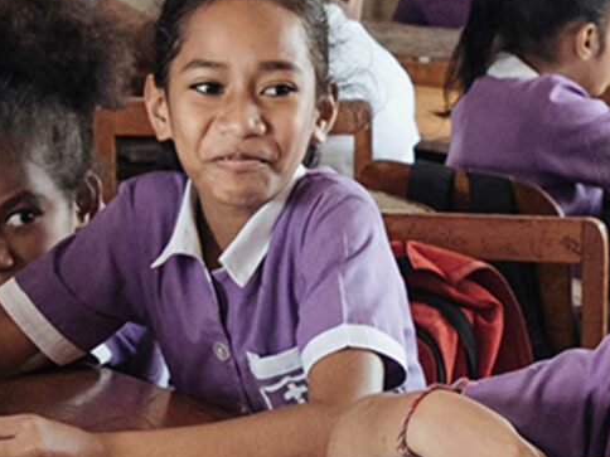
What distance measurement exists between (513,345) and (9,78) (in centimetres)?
65

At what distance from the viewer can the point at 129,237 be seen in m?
2.12

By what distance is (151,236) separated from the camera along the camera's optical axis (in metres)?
2.13

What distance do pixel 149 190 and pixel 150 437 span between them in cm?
47

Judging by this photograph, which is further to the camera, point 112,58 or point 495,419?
point 112,58

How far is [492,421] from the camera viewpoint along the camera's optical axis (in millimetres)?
1507

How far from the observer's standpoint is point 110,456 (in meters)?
1.69

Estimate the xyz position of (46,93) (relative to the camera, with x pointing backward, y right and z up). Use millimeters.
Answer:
(-2381, -299, 156)

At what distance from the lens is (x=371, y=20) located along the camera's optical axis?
6.25 meters

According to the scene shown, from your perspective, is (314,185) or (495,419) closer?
(495,419)

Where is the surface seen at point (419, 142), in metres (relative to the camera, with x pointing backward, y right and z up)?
(-3.82, 0.21, 0.16)

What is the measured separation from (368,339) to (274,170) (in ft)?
0.74

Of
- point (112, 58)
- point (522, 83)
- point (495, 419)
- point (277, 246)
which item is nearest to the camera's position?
point (495, 419)

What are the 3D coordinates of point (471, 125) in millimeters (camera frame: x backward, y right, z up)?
(-3393, 278, 172)

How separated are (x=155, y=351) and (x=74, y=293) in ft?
0.71

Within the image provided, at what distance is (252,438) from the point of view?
1.71m

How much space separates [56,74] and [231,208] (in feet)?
1.46

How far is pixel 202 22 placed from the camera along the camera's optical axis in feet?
6.68

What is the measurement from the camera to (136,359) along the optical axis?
2.30 metres

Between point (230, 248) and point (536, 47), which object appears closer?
point (230, 248)

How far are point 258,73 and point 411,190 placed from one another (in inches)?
35.7

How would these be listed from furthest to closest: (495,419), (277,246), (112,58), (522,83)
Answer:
(522,83) → (112,58) → (277,246) → (495,419)

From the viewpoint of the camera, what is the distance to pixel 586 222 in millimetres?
2461
